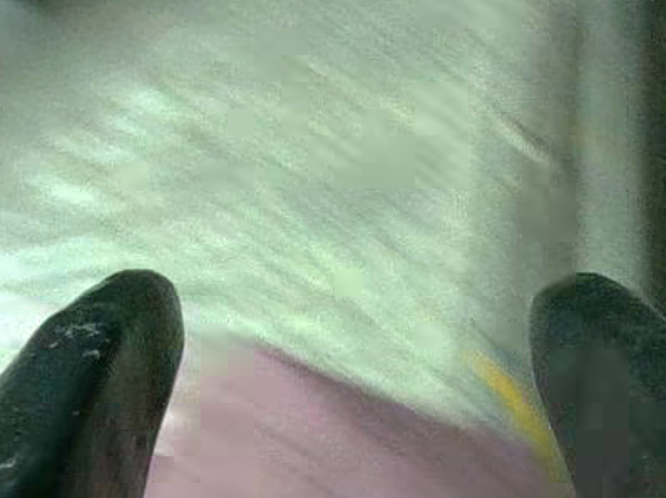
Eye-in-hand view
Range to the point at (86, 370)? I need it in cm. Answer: ~6.8 cm
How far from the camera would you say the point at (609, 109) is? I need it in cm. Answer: ~50.2 cm
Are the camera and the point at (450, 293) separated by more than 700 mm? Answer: no
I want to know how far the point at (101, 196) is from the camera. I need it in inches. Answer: ~27.1 in
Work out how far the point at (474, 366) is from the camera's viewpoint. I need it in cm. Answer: ~28.7 cm
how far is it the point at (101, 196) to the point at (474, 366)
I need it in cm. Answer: ~50.9 cm
